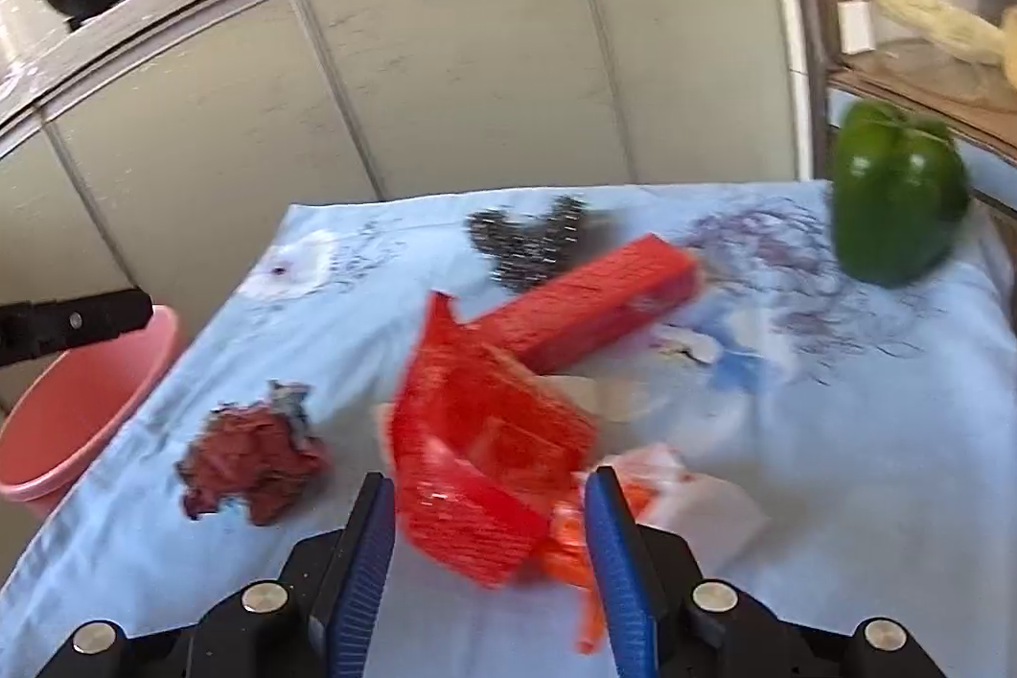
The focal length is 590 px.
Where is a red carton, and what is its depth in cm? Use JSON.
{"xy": [584, 310], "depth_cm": 27.3}
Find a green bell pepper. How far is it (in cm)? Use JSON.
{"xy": [898, 175], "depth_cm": 20.8}
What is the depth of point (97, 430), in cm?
49.3
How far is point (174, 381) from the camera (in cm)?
36.7
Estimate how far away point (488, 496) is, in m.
0.18
